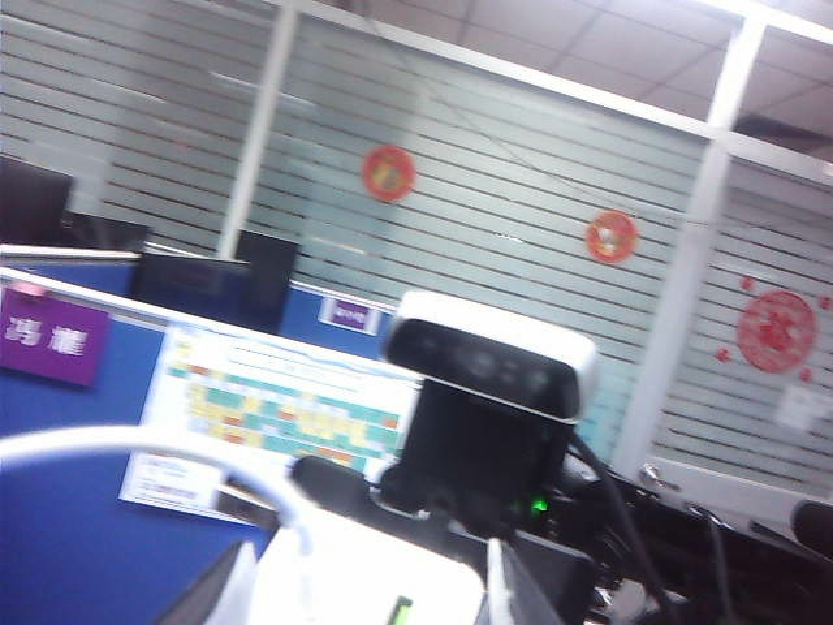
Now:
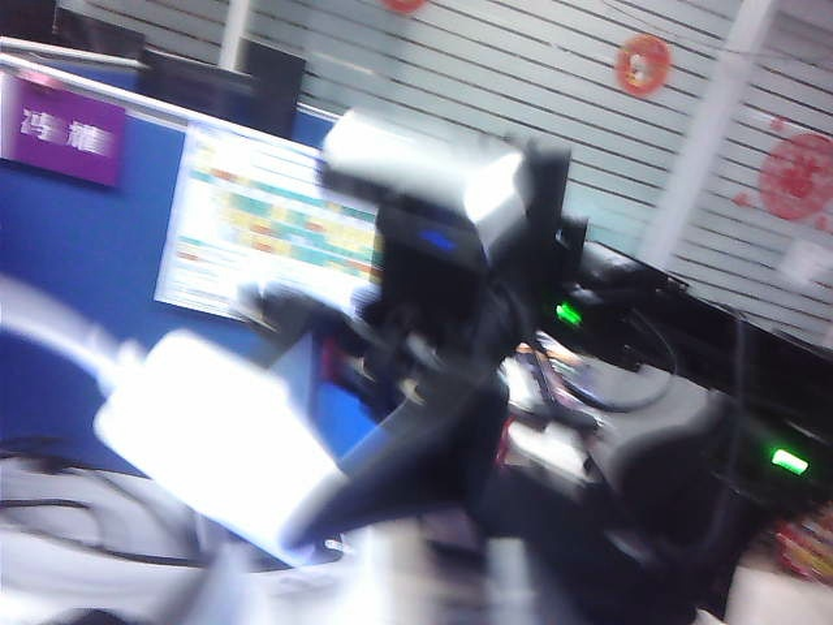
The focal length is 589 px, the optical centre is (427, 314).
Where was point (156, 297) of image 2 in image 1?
[121, 496]
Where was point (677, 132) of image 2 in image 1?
[651, 294]
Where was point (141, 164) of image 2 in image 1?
[118, 364]
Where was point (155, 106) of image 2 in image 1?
[137, 309]
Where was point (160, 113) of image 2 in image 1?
[141, 316]
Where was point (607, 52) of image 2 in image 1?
[576, 227]
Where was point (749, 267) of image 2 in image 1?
[742, 422]
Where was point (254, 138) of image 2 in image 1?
[233, 335]
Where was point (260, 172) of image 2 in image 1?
[234, 366]
